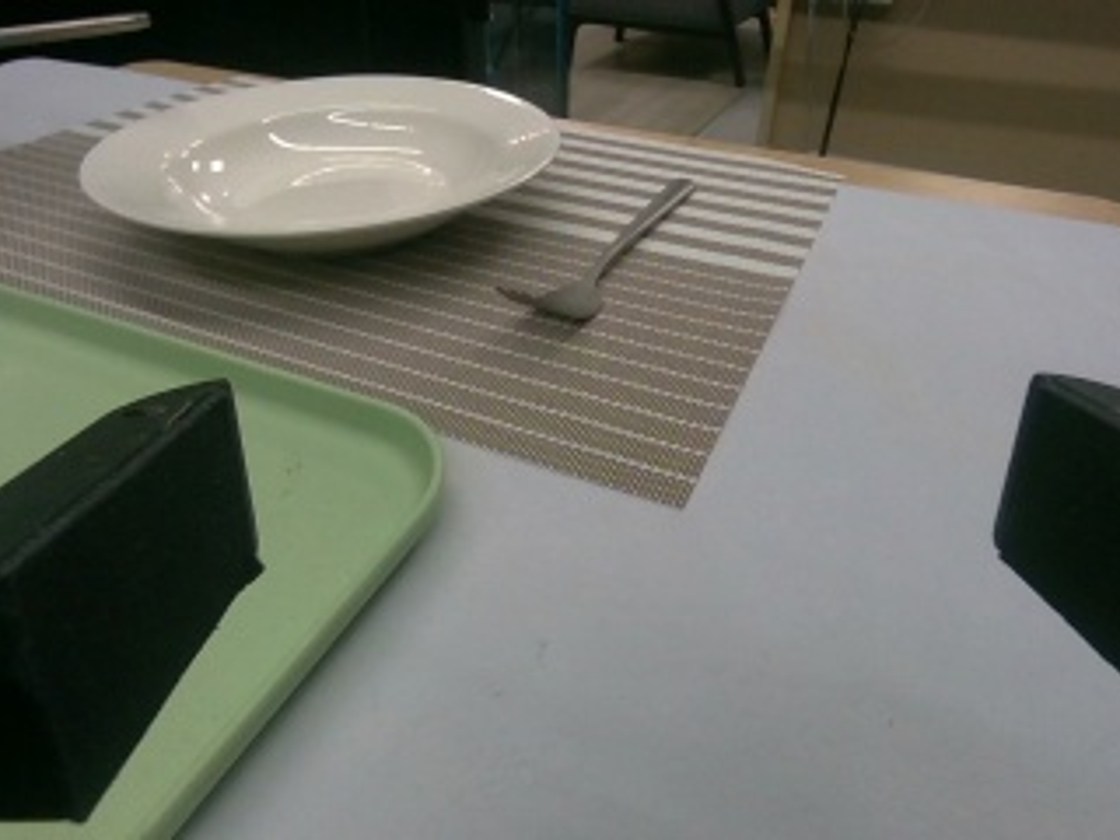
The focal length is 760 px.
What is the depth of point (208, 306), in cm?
30.2
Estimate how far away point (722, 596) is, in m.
0.192
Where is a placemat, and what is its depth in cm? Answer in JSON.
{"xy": [600, 400], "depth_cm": 25.6}
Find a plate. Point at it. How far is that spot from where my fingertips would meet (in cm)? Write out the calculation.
Where the fingertips would meet: pixel (629, 464), depth ≈ 11.2 cm
Plate: pixel (316, 166), depth ≈ 40.4 cm
Ahead = object depth - fingertip depth = 40.4 - 11.2 = 29.2 cm
Right of the fingertips ≈ -14.3 cm
Down from the fingertips ≈ -14.1 cm
Total distance = √(ahead² + right² + down²) = √(29.2² + (-14.3)² + (-14.1)²) = 35.4 cm
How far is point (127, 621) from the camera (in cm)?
6.6
